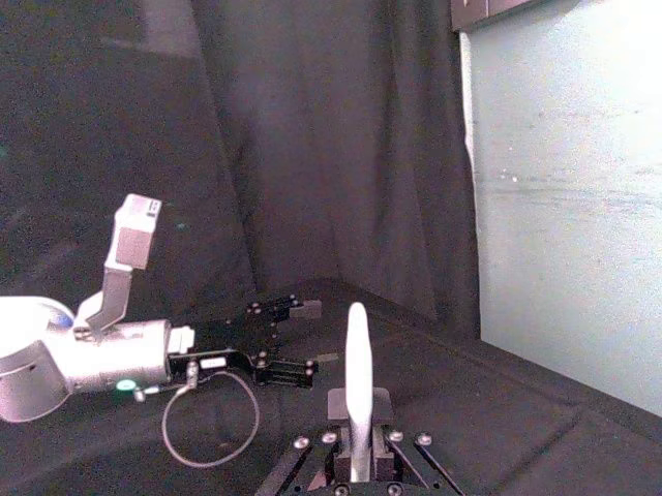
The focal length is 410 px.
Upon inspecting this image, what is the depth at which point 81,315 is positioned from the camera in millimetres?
337

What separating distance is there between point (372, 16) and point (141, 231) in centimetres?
71.8

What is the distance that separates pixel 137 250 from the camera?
0.296m

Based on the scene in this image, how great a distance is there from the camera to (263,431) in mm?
439

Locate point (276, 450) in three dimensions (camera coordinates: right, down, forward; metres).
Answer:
(-0.054, 0.203, 0.409)

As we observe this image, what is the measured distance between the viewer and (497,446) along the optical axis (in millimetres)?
377

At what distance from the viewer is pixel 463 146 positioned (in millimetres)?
857

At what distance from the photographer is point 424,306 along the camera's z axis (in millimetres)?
964

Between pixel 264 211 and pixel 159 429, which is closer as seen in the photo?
pixel 159 429

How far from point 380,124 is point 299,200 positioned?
23.5cm

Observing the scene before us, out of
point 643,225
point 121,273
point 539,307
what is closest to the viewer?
point 121,273

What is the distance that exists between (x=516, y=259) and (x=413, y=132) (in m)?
0.344

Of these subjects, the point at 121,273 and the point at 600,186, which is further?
the point at 600,186

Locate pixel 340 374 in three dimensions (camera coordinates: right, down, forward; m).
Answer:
(0.014, 0.163, 0.527)

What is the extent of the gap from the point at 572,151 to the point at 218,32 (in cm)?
66.0

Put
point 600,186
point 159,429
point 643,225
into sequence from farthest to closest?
point 600,186 → point 643,225 → point 159,429

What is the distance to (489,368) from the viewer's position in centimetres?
49.4

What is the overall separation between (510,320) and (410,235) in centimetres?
28.9

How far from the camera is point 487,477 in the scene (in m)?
0.349

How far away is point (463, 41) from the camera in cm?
82.3

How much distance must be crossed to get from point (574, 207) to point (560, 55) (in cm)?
25.9

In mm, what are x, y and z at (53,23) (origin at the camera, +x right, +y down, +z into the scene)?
(-440, -359, 641)

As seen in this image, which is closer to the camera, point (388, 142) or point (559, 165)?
point (559, 165)
